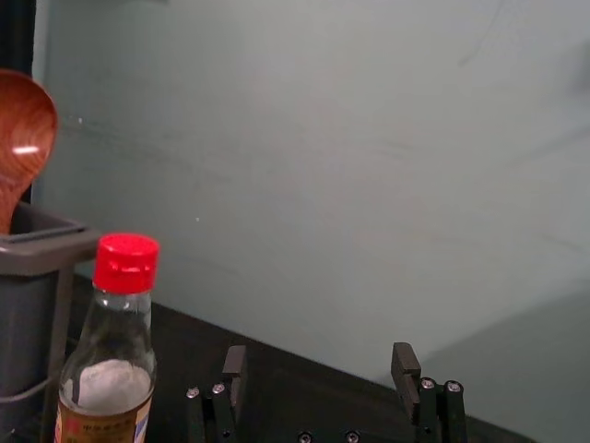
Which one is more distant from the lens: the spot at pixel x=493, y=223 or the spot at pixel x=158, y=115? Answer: The spot at pixel x=158, y=115.
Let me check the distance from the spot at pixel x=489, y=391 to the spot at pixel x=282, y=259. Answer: About 19 inches.
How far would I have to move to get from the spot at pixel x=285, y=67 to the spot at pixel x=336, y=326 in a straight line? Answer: About 21 inches.
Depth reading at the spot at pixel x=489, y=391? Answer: About 28 inches.
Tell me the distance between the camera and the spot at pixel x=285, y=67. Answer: About 27 inches.
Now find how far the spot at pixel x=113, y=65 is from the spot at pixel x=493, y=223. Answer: About 32 inches.
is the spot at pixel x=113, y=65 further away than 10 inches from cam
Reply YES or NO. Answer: YES.
